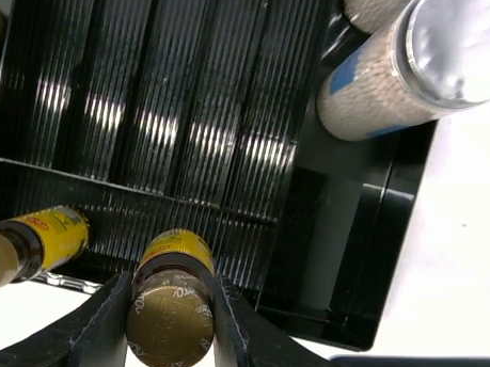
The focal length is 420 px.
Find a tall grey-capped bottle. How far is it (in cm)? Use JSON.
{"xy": [458, 37], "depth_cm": 17.5}
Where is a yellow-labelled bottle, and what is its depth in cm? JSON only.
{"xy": [176, 249], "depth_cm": 16.7}
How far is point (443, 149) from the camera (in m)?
0.334
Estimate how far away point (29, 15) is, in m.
0.296
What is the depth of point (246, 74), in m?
0.322
